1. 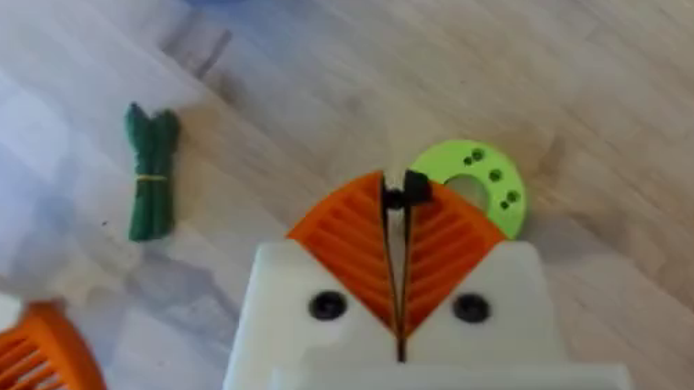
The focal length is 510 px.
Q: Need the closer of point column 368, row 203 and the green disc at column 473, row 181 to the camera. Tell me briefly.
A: Point column 368, row 203, it seems.
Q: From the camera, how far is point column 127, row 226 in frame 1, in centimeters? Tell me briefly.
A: It's about 39.8 cm away.
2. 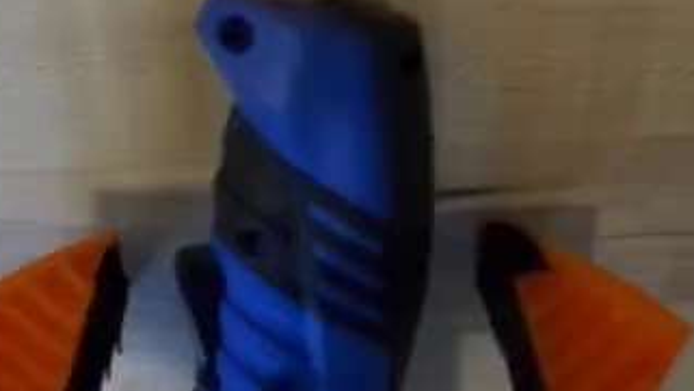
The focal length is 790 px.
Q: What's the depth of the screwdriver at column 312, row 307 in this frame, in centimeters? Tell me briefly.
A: The screwdriver at column 312, row 307 sits about 18.0 cm away.
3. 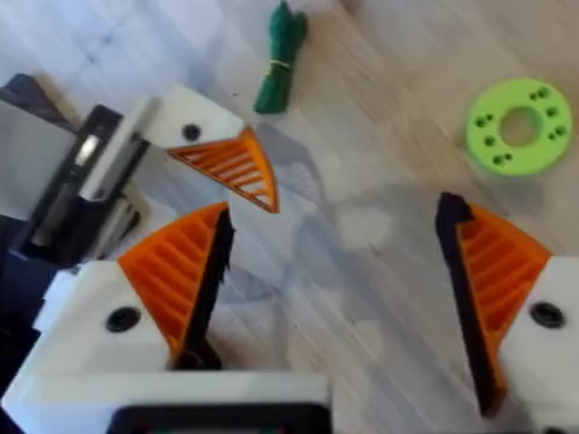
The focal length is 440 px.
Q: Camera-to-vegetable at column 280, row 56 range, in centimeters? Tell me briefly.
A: 41.2 cm from the camera.
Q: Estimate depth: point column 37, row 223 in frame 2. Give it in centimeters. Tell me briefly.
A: The depth is 19.0 cm.
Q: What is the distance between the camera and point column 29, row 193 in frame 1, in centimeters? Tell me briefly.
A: 40.8 cm or so.
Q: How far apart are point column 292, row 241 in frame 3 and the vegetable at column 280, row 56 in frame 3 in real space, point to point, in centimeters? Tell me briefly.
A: Straight line: 17.9 cm.
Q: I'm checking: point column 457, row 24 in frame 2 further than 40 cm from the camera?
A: no
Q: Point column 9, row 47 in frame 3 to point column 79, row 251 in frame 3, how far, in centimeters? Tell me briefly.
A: Roughly 33.6 cm.
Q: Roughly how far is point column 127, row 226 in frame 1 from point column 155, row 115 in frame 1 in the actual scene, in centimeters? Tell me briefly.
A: ~8.6 cm
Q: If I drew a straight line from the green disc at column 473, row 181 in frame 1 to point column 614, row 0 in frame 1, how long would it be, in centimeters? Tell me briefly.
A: Approximately 18.1 cm.
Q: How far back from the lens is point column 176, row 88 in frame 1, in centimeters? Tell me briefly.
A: About 40.1 cm from the camera.
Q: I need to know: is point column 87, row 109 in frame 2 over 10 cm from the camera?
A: yes
